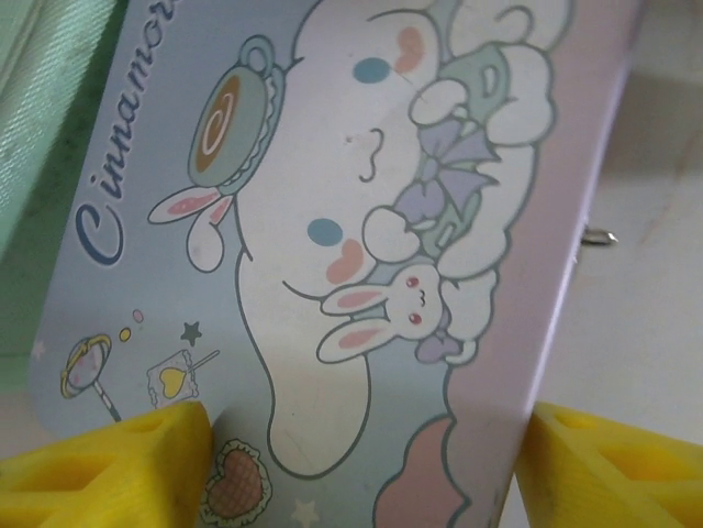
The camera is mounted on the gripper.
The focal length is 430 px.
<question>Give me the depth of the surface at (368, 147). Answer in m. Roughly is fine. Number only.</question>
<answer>0.09</answer>
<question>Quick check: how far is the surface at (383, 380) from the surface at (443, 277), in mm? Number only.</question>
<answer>22</answer>
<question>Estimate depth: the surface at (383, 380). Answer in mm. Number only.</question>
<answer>82</answer>
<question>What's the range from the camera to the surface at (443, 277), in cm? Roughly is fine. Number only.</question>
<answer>8</answer>
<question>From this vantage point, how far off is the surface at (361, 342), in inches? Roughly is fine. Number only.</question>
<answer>3</answer>
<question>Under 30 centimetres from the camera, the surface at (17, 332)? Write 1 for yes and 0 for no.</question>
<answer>1</answer>
